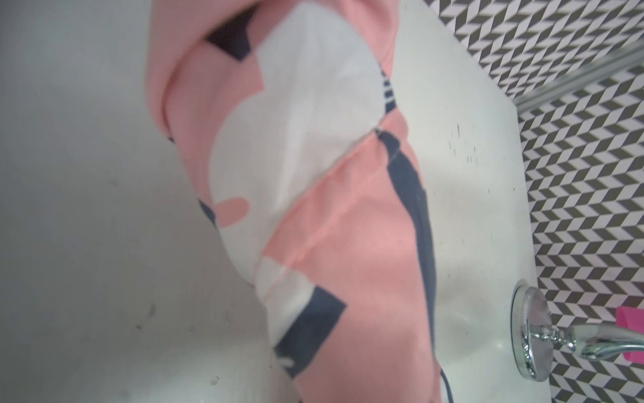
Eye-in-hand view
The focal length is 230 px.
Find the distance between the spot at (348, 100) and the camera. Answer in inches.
The camera sees the spot at (348, 100) at a depth of 2.3 in.
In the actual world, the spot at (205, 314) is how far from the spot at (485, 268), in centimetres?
The straight-line distance between the spot at (205, 314) and the spot at (485, 268) is 35.7 cm.
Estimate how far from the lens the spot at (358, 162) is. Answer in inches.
The spot at (358, 162) sits 2.3 in from the camera.
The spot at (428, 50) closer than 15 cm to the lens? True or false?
False
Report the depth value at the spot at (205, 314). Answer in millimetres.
From the viewpoint of this photo, the spot at (205, 314) is 129 mm away.
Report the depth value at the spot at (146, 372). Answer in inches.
From where the picture was taken, the spot at (146, 372) is about 4.4 in away.
